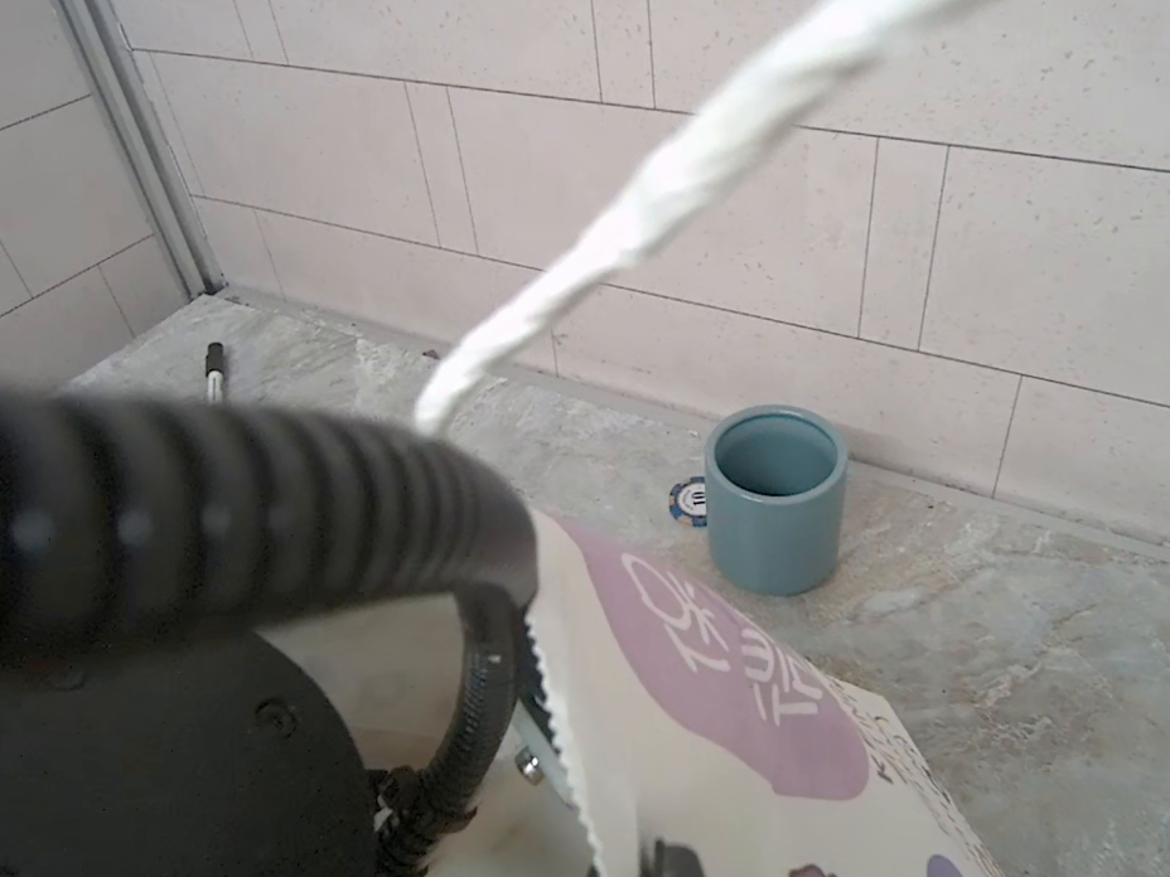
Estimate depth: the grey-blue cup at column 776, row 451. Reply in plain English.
The grey-blue cup at column 776, row 451 lies at roughly 48.6 centimetres from the camera.
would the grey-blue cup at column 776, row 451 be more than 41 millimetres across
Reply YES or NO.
YES.
